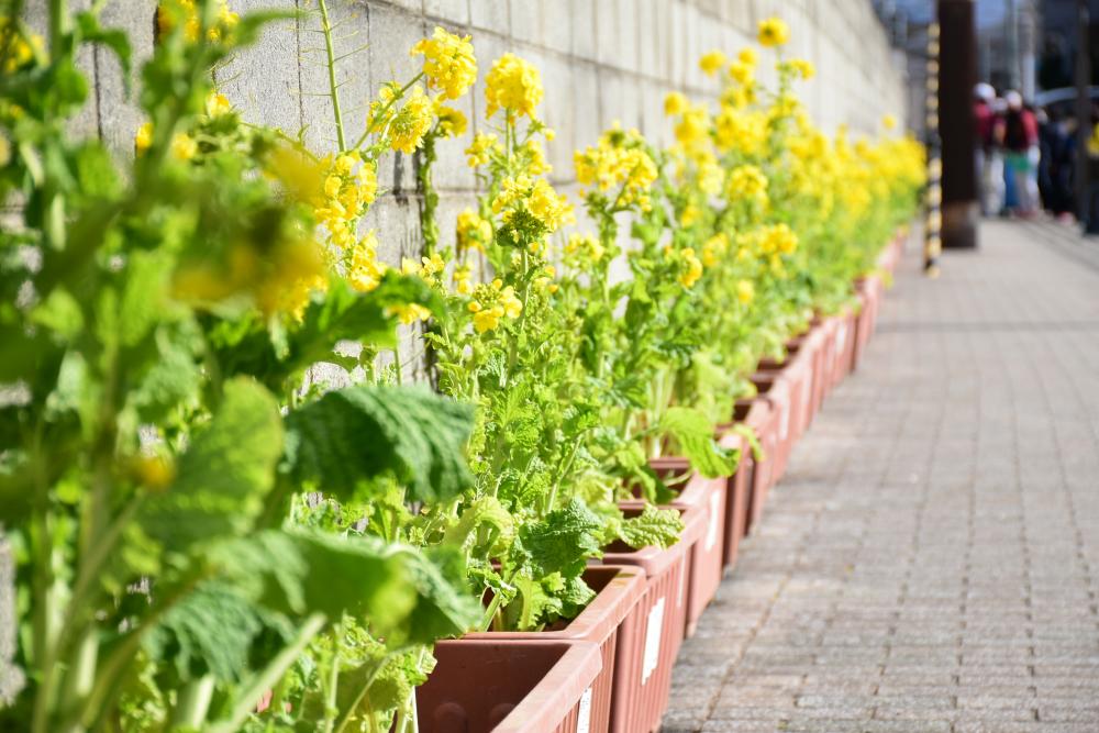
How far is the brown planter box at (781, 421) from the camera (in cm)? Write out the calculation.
Opposite edges: (765, 372), (779, 479)
Real size ≈ 37.7 cm
Size in pixels = √((779 − 765)² + (479 − 372)²) = 108 px
Focal length ≈ 1670 px
Distance from the camera = focal length × real size / size in pixels = 1670 × 37.7 / 108 = 583.0 cm
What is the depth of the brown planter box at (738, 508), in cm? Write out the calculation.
Opposite edges: (731, 430), (733, 563)
Real size ≈ 37.6 cm
Size in pixels = √((733 − 731)² + (563 − 430)²) = 133 px
Distance from the camera = focal length × real size / size in pixels = 1670 × 37.6 / 133 = 472.1 cm
